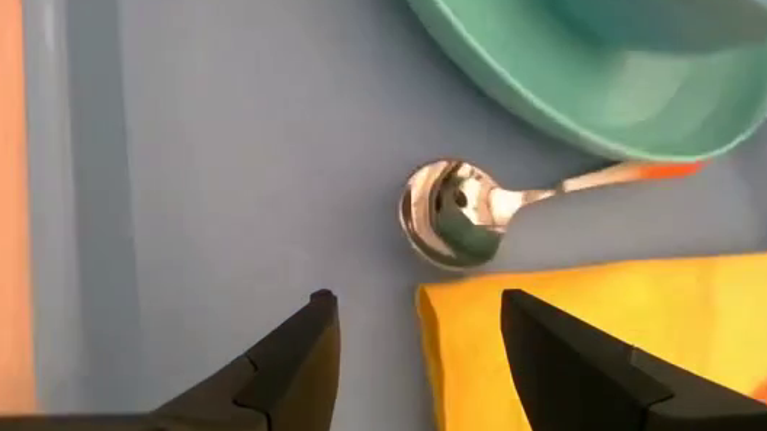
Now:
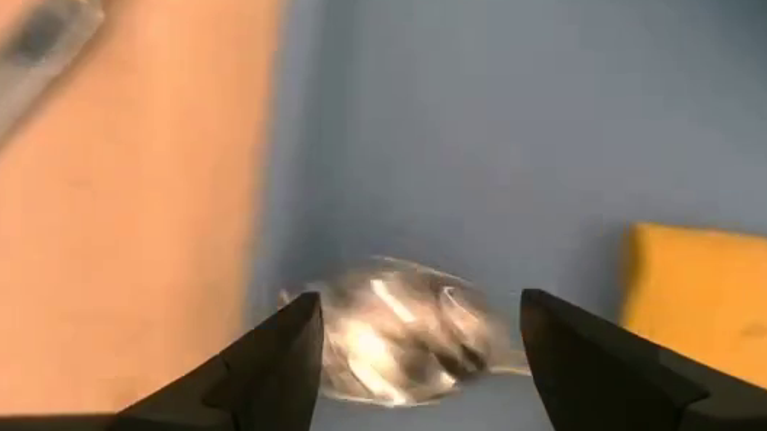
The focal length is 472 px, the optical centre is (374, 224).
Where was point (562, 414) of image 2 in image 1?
on the gripper
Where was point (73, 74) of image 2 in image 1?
out of view
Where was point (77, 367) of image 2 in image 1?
out of view
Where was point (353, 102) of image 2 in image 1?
out of view
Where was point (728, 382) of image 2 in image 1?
on the gripper
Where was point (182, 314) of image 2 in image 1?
out of view
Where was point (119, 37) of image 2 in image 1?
out of view
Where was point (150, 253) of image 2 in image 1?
out of view
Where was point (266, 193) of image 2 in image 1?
out of view
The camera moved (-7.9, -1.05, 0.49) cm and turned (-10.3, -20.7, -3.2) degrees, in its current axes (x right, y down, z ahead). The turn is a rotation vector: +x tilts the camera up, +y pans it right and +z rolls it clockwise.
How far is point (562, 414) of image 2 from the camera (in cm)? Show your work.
In image 1: it moves with the camera, so can't triangulate
Estimated depth ~ 8.7 cm
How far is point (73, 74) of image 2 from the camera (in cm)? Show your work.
In image 1: out of view, so can't triangulate
Estimated depth ~ 13.8 cm
